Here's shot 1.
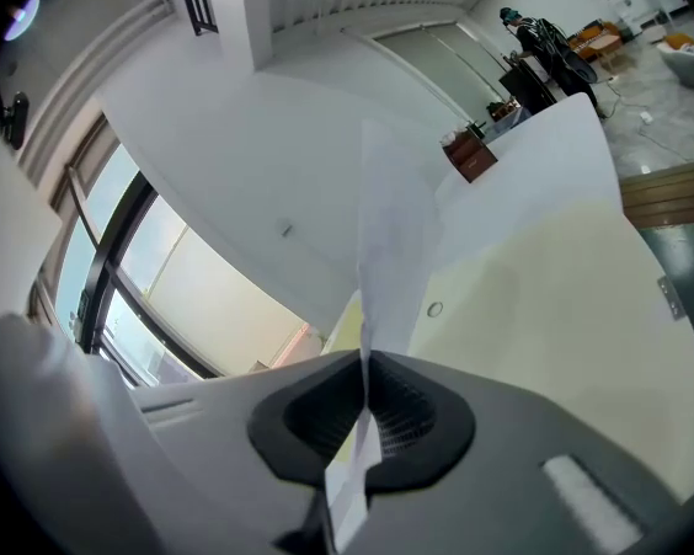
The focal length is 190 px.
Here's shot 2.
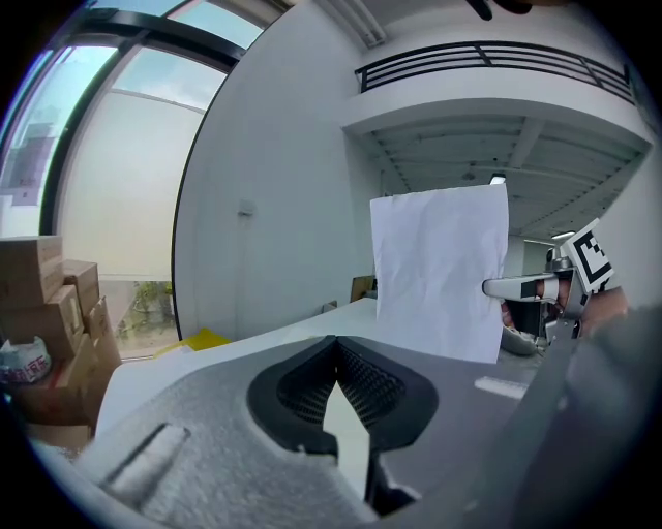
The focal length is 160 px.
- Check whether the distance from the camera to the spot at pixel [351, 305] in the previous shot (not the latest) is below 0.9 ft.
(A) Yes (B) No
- B
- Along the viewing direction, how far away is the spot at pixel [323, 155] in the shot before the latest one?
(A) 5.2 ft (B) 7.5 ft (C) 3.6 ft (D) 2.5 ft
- C
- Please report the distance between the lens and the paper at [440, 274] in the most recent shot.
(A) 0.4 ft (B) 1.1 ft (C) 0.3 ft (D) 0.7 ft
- D
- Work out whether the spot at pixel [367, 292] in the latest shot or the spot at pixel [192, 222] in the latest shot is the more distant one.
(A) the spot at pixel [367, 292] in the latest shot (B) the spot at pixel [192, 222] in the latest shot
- A
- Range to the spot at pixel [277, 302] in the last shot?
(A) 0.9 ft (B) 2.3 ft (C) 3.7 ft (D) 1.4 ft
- C
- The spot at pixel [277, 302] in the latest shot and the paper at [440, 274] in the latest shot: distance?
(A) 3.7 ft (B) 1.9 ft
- A
